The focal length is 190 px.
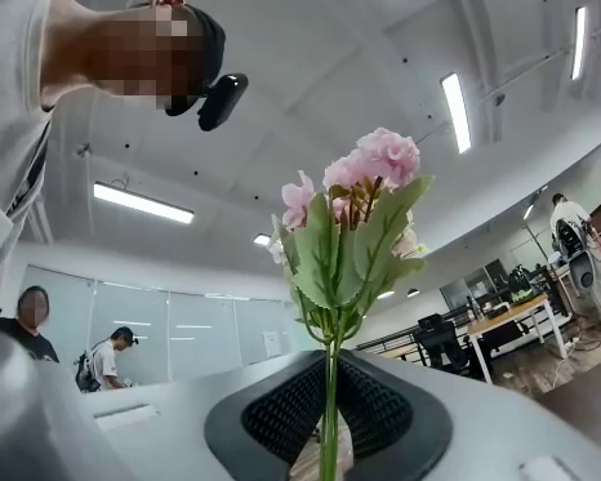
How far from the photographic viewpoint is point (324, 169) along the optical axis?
313.5cm

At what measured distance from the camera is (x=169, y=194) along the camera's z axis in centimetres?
288.2

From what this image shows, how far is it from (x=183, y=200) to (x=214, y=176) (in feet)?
2.347

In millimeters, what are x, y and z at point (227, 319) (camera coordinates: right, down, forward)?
(-1271, 1317, 3155)

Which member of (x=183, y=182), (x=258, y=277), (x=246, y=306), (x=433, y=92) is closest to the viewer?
(x=433, y=92)

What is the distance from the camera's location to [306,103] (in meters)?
2.238

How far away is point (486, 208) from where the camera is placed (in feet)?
7.774

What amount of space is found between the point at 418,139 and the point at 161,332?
4.930 m

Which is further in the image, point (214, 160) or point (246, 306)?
point (246, 306)

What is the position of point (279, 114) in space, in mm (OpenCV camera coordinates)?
(-313, -1618, 2309)

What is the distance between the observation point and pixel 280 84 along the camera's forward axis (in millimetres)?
2004

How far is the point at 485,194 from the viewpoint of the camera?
2.421 metres

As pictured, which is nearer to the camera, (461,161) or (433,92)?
(433,92)

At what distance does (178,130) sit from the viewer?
2.190 m

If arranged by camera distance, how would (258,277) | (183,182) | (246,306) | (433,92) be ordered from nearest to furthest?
(433,92), (183,182), (246,306), (258,277)

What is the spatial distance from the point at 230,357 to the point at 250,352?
379mm

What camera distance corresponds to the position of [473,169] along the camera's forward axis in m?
2.634

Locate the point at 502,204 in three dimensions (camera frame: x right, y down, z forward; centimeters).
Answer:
(326.4, -66.7, 217.6)

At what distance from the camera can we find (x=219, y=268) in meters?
3.685

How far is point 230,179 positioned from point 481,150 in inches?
177.83

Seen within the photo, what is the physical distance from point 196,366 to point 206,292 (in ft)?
4.044

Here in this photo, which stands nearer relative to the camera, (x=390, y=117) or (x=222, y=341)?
(x=390, y=117)

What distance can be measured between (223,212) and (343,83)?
8.964ft
